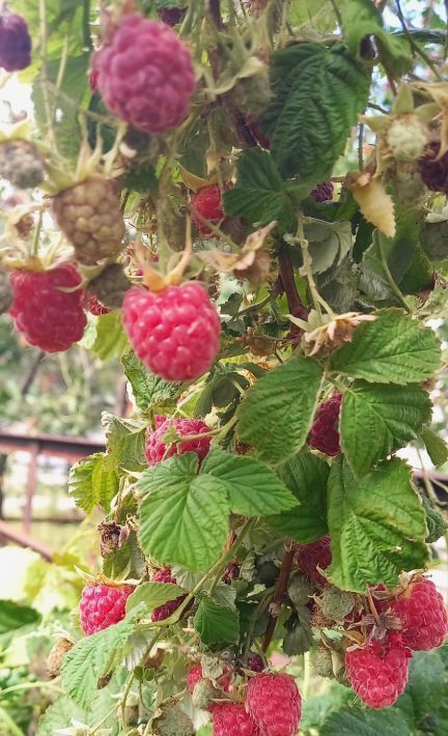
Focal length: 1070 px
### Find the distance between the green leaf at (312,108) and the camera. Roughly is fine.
0.27 m

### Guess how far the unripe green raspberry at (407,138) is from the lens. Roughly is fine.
0.26 m

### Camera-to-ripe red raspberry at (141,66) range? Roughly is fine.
0.22 m

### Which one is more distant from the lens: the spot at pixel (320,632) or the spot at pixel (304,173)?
the spot at pixel (320,632)

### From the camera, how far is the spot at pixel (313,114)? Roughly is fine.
0.28 m

